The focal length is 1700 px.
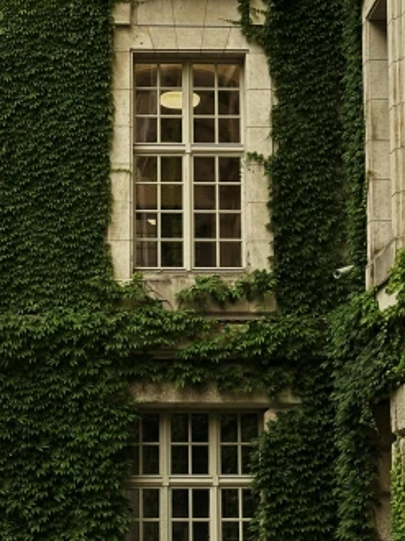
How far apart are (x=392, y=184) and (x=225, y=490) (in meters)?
5.59

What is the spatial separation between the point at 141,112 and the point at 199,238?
6.13 ft

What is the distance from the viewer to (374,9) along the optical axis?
67.2ft

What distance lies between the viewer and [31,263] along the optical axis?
21806 mm

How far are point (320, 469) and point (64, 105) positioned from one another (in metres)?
5.75

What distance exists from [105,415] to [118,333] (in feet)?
3.46

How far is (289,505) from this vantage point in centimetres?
2142

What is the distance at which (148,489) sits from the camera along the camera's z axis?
22.1 meters

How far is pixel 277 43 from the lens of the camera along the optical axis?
22.5m

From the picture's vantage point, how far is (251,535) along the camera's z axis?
21932 mm

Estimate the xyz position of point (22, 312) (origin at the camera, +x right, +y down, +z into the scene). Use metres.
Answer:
(-2.30, 0.53, 21.65)

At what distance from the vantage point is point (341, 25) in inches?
879

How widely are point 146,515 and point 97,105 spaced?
17.7ft

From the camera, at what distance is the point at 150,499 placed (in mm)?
22152

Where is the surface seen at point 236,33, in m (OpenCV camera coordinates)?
(0.46, -3.14, 22.64)

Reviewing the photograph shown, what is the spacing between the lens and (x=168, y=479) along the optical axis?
2208 centimetres

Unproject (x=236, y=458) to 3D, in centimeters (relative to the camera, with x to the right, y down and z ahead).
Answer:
(45, 247, 2227)

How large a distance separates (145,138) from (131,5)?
1.76m
